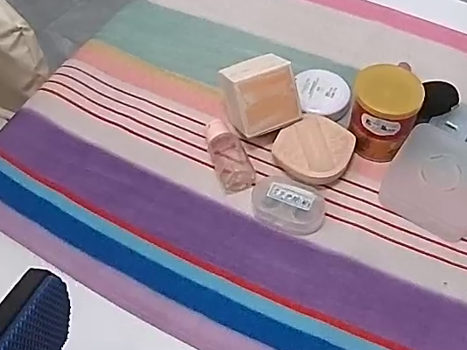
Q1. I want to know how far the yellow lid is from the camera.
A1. 42.7 cm

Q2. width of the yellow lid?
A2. 5.6 cm

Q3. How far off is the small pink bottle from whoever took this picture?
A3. 44.4 cm

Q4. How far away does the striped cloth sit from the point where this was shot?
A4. 36.1 cm

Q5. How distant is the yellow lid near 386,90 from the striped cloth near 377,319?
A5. 17.9 cm

